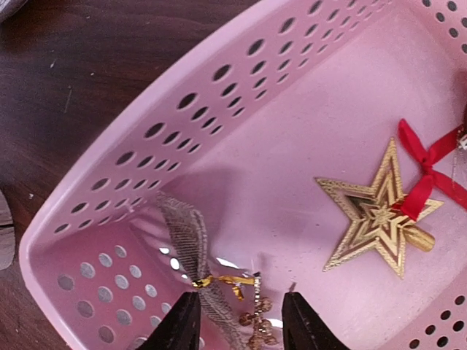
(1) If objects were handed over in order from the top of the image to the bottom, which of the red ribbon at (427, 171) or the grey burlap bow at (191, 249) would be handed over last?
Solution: the grey burlap bow
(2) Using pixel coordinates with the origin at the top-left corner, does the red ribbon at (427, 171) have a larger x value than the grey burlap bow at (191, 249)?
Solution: yes
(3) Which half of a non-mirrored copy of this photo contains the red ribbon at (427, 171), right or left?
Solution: right
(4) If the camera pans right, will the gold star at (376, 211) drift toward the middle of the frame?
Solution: yes
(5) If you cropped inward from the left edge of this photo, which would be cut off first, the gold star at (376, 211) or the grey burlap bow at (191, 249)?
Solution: the grey burlap bow
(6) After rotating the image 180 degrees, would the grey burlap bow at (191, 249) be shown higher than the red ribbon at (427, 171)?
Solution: yes
